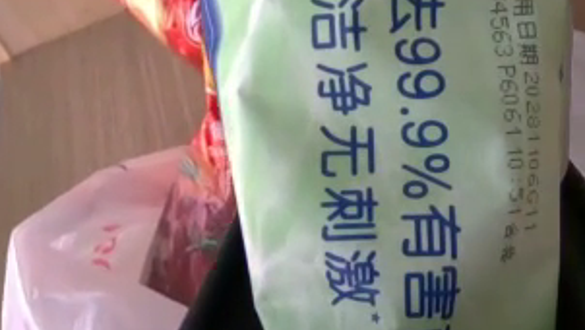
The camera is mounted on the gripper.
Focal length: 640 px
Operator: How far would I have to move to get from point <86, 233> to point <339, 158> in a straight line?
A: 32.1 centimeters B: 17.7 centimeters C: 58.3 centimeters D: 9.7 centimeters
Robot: B
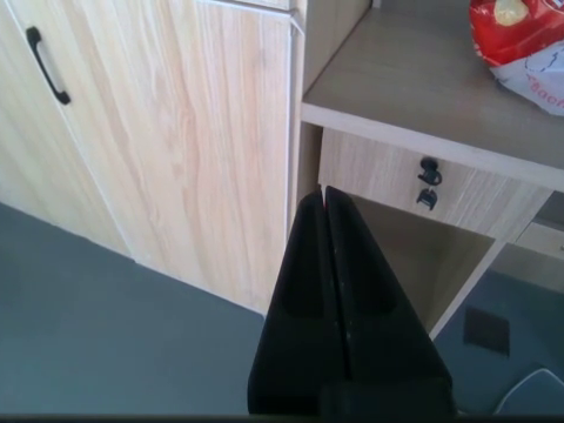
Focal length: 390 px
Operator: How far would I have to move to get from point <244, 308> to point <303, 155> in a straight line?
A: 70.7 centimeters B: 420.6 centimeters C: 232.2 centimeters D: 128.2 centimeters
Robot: A
